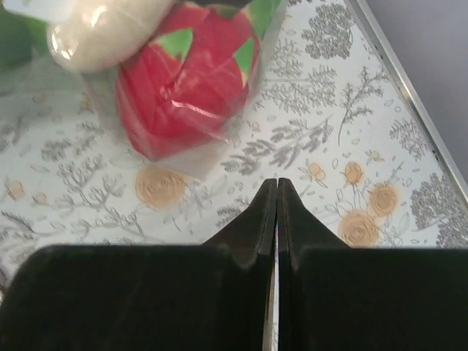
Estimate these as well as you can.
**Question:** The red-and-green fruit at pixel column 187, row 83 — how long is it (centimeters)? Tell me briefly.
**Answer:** Roughly 12.4 centimeters.

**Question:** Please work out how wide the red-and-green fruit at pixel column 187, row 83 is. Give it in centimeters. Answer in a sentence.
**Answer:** I'd put it at 7.4 centimeters.

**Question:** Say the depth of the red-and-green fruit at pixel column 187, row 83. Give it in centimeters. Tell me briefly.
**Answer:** Roughly 21.9 centimeters from the viewpoint.

